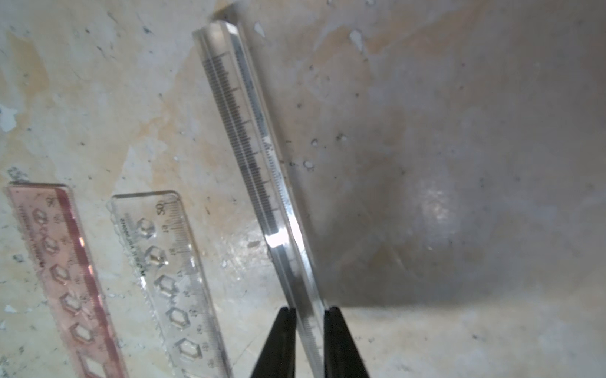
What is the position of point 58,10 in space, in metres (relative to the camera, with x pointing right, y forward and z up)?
(-0.085, 0.085, 0.058)

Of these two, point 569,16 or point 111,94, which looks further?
point 111,94

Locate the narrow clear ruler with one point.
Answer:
(248, 135)

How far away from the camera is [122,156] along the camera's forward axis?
10.0 cm

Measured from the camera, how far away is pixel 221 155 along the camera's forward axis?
0.093m

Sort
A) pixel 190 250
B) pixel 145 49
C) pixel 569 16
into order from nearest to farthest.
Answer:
1. pixel 569 16
2. pixel 145 49
3. pixel 190 250

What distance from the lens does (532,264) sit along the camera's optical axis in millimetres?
89

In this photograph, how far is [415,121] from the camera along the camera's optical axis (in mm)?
79

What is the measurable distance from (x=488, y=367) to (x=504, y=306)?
0.029 metres

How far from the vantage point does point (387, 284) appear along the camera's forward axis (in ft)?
0.331

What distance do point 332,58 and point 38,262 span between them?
0.167 metres

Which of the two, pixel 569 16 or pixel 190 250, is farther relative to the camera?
pixel 190 250

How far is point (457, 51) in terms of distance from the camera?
0.234 feet

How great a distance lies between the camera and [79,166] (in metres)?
0.104

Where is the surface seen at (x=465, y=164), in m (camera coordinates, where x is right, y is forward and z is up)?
(0.054, 0.081, 0.008)

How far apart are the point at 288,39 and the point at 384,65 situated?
0.031m

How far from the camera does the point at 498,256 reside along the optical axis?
0.090m

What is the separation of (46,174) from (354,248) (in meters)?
0.134
